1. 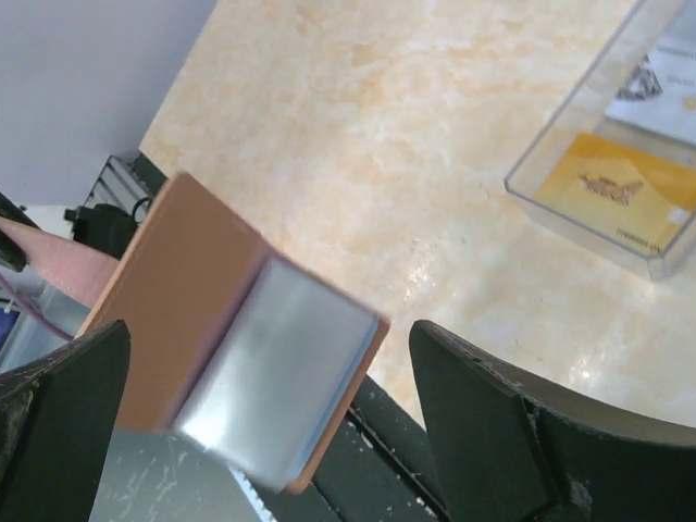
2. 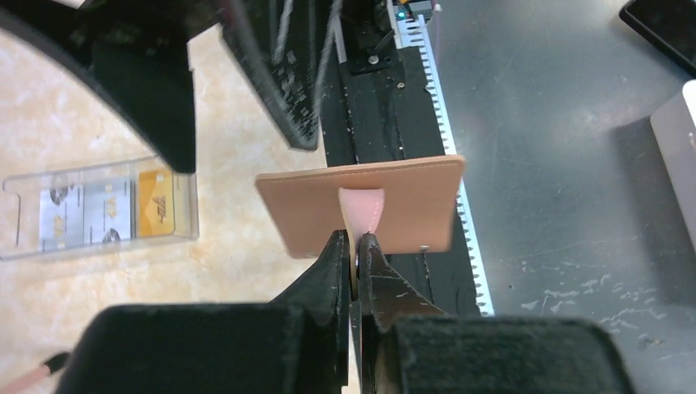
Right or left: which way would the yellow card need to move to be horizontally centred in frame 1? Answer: Left.
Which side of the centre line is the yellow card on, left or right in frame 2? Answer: Left.
